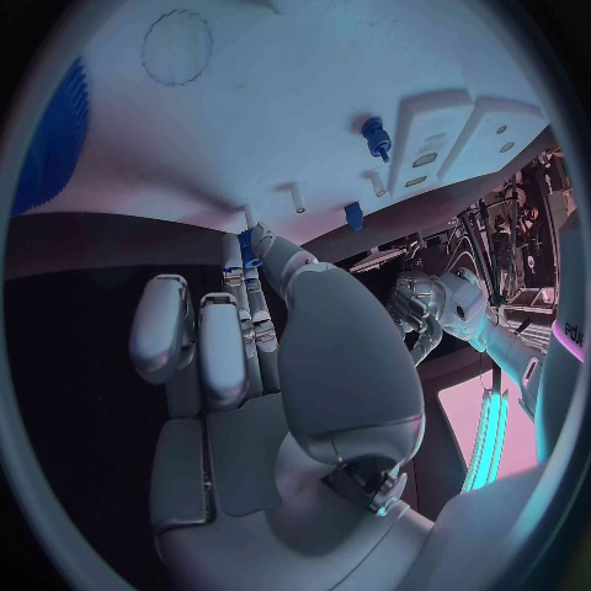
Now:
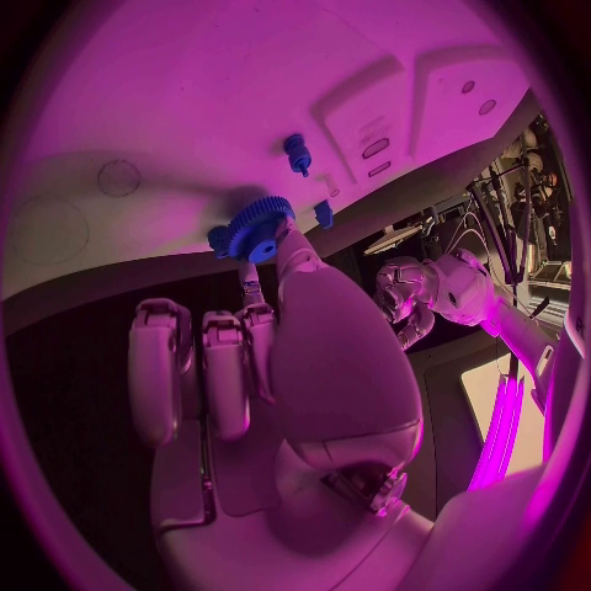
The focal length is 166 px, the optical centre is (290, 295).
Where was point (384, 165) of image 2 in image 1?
[420, 179]
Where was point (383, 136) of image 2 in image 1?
[435, 151]
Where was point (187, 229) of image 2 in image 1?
[219, 188]
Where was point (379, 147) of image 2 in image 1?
[427, 160]
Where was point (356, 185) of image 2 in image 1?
[386, 193]
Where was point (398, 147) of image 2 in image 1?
[437, 165]
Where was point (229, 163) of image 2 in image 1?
[313, 114]
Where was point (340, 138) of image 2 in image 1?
[410, 140]
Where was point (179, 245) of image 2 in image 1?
[197, 210]
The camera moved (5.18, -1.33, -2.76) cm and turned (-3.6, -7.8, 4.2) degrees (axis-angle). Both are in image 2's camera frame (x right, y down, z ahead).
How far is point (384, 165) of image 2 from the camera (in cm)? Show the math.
Match in image 1: (420, 179)
Lens distortion: too large to triangulate
Depth ≈ 12.8 cm
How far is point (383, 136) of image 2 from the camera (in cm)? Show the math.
Match in image 1: (435, 151)
Lens distortion: too large to triangulate
Depth ≈ 8.9 cm
